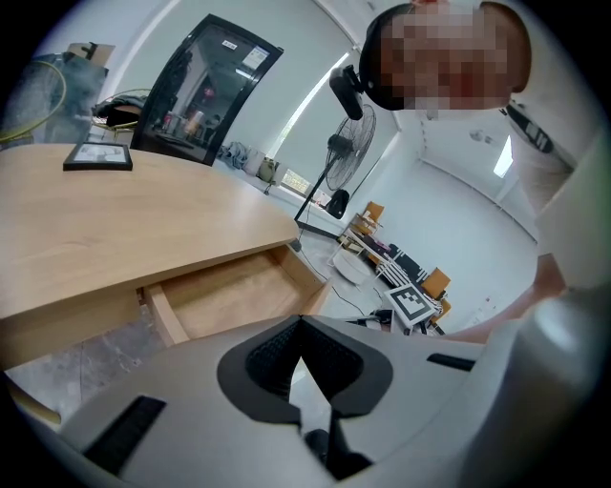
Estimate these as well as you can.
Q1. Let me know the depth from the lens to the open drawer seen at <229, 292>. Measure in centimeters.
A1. 25.3 centimeters.

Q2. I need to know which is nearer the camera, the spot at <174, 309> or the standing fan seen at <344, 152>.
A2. The spot at <174, 309>.

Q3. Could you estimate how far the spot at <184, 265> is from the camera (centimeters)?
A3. 13.3 centimeters.

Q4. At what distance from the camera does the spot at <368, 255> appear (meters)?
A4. 2.500 meters.

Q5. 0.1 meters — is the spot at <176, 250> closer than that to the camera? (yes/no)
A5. No.

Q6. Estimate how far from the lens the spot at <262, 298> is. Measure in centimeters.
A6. 29.3 centimeters.

